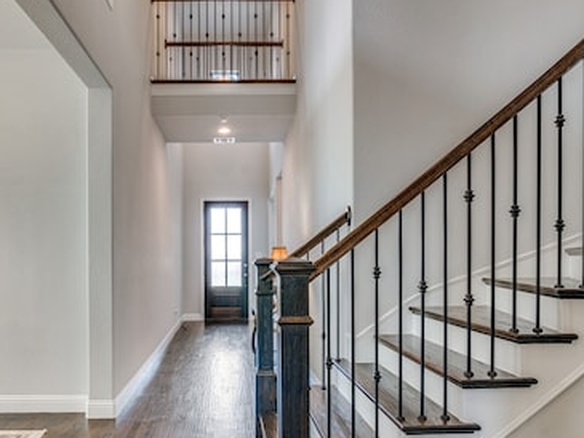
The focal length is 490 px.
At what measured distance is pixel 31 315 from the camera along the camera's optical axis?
3.53 meters

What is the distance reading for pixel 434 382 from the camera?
224 cm

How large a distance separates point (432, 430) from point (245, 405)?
222 centimetres

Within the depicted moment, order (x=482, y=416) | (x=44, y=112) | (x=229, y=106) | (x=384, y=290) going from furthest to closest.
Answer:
(x=229, y=106) > (x=44, y=112) > (x=384, y=290) > (x=482, y=416)

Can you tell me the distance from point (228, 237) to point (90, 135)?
19.2 feet

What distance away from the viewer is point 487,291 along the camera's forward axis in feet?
9.59

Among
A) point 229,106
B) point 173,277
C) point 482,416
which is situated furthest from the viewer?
point 173,277

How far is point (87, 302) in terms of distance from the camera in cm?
357

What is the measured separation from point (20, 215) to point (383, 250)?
2.70 meters

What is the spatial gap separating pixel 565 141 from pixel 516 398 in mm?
1759

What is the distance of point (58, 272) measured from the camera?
3.59m

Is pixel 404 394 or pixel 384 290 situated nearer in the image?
pixel 404 394

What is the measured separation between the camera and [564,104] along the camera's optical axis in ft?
10.2

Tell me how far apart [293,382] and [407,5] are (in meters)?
2.42

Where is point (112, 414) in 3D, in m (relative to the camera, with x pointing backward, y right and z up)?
(-3.39, -1.33, -1.46)

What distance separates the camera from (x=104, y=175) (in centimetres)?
351

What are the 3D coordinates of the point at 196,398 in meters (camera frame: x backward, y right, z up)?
(-3.95, -0.82, -1.52)

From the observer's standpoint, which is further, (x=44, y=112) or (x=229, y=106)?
(x=229, y=106)

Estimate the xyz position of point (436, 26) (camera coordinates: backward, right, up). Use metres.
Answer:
(-3.16, 0.85, 1.15)

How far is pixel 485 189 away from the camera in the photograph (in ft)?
10.2

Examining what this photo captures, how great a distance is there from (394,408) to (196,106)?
4170 millimetres

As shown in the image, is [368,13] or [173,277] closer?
[368,13]

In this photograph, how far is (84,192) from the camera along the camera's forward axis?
3.65m
